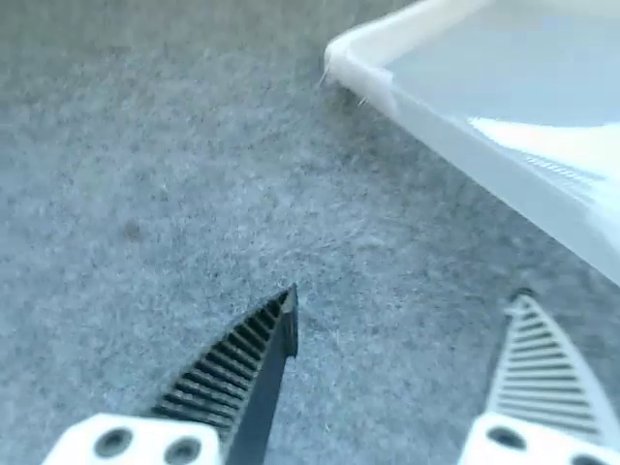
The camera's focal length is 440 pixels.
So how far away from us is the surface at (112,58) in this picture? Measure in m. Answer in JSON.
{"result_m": 0.332}
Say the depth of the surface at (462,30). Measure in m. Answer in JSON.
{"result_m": 0.264}
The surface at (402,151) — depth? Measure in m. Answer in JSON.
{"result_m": 0.238}
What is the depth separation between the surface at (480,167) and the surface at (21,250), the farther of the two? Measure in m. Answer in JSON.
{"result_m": 0.050}
